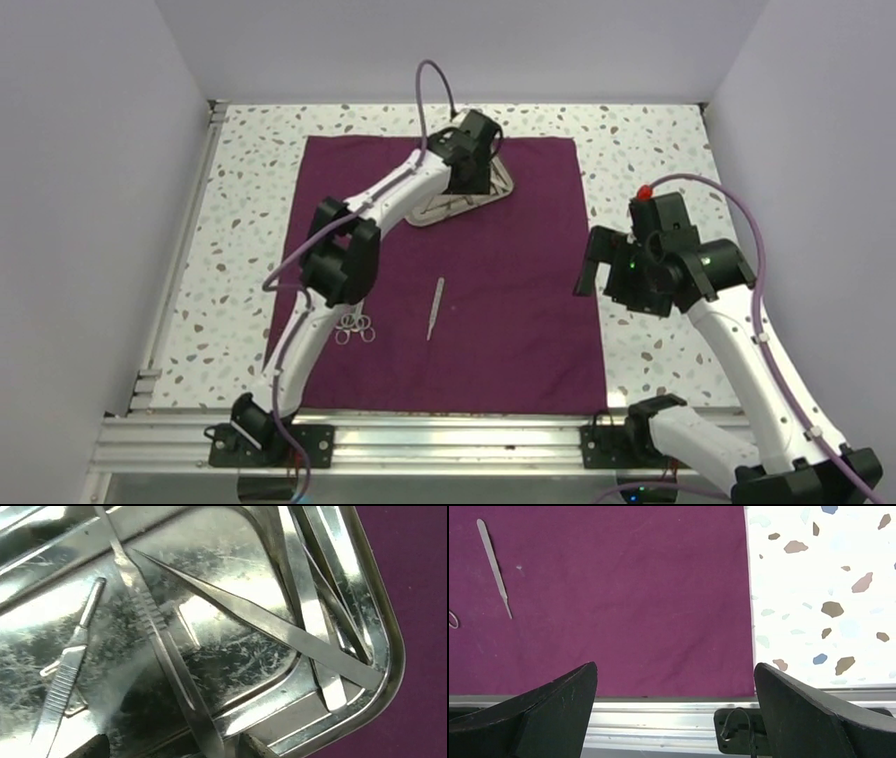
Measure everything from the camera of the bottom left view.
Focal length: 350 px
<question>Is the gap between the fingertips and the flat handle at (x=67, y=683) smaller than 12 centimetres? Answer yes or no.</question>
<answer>Yes.</answer>
